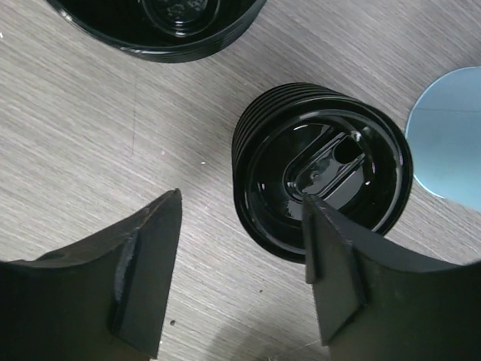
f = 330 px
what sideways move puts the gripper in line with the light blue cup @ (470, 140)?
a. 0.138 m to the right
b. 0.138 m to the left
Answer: a.
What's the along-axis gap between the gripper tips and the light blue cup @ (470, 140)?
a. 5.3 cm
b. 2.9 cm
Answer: a.
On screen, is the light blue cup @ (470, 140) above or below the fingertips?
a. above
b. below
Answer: a.
